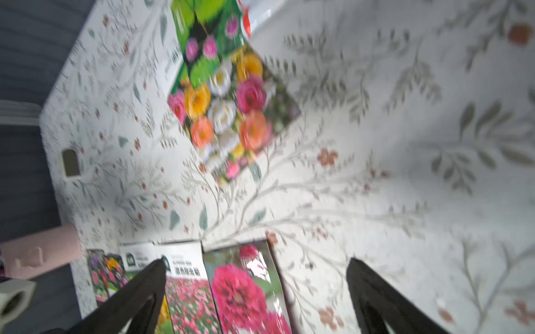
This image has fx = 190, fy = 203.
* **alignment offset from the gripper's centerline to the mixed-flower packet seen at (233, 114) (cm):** left: 2.8, up: 4.6
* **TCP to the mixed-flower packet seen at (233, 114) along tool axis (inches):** 5.0
